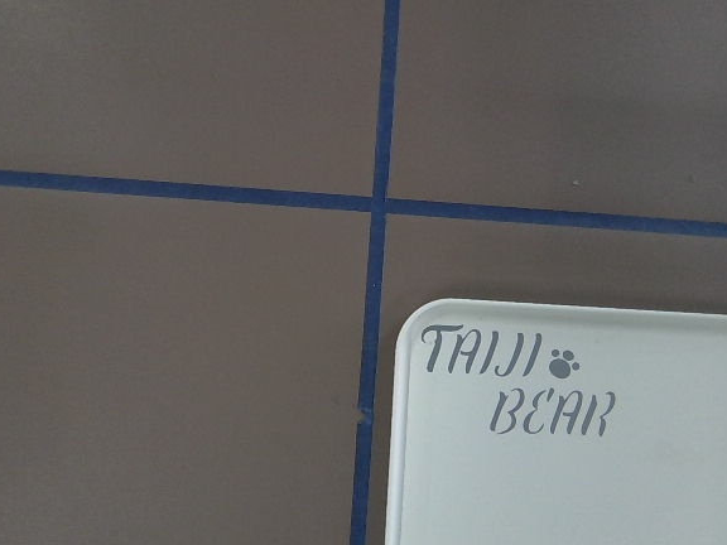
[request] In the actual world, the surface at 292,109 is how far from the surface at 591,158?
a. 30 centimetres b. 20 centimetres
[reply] b
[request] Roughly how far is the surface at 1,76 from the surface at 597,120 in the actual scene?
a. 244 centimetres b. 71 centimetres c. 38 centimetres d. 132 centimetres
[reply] c
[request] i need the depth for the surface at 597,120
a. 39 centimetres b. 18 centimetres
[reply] a
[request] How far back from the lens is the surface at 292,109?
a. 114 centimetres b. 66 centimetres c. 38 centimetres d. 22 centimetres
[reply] c
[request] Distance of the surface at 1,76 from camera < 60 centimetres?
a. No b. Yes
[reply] b
